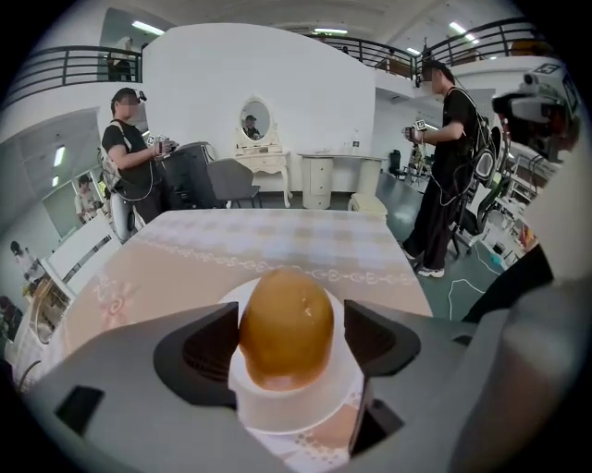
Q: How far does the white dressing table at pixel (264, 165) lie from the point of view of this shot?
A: 1.70 m
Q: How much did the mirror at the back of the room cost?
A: Can't tell from the photo.
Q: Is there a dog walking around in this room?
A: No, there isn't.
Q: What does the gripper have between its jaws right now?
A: It has a smooth, brown, egg-shaped object between its jaws.
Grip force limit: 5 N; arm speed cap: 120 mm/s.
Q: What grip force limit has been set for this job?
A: 5 N
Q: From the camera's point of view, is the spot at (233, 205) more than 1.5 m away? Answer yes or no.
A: yes
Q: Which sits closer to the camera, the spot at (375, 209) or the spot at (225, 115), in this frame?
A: the spot at (375, 209)
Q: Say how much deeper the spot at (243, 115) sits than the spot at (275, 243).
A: 1.37 m
